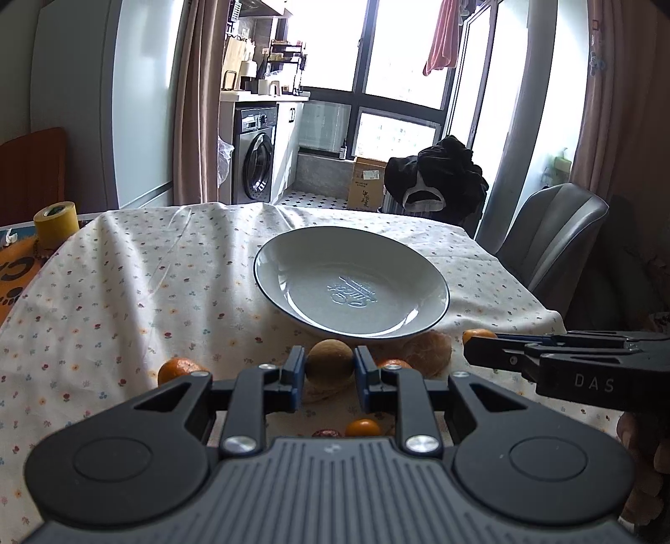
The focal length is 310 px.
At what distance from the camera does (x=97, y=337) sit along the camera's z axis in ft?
0.75

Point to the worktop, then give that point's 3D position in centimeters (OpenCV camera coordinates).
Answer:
(125, 293), at (-21.3, 1.5, 27.2)

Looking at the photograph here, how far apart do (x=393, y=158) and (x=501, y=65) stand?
1.02m

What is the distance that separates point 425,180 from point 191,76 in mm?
1025

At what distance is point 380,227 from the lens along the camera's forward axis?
53.3 centimetres

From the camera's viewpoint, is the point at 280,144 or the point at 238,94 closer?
the point at 238,94

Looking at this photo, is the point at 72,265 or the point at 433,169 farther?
the point at 433,169

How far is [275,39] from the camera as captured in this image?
2.21m

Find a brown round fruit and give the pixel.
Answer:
(329, 363)

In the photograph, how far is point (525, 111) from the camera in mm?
975

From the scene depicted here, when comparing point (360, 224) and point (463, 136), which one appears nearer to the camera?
point (360, 224)

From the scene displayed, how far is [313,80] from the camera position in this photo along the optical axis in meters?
2.45

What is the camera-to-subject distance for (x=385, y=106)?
96.36 inches

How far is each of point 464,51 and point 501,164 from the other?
157.7 cm

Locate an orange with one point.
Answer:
(180, 370)

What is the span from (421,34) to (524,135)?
179.2cm

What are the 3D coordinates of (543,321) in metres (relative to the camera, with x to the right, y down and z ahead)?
(0.285, 0.056, 0.344)

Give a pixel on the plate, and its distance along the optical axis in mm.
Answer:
(426, 268), 361 mm

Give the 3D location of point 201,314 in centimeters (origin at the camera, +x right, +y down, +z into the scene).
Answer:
(-12.7, 3.4, 28.7)

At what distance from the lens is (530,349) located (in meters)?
0.13

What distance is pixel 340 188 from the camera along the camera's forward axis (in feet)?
9.10
